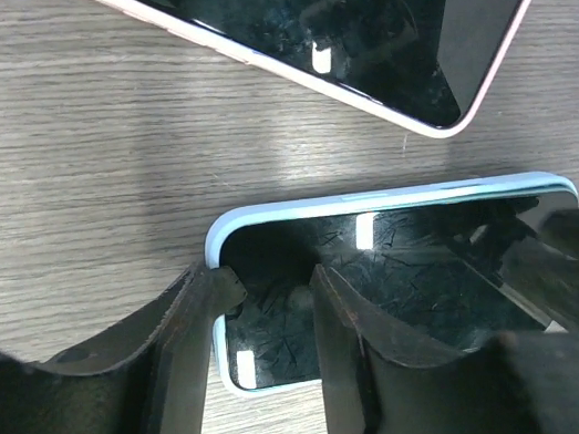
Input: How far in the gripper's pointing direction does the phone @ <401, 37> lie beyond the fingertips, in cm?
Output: Something like 4.9 cm.
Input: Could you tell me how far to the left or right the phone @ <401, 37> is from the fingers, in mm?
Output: Just about 44 mm right.
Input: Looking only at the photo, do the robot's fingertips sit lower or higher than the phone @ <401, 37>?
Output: The robot's fingertips are lower in the photo.
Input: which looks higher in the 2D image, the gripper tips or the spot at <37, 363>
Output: The gripper tips are higher in the 2D image.
